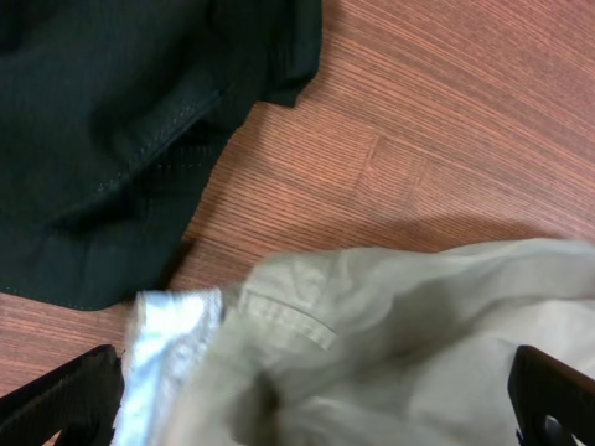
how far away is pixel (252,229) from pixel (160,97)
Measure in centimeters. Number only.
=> 10.3
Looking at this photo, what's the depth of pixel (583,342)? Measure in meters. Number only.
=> 0.265
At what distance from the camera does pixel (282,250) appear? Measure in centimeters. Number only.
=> 23.9
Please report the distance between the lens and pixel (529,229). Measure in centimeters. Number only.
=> 27.4
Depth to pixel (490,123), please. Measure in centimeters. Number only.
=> 26.1
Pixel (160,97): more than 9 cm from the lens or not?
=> Yes.
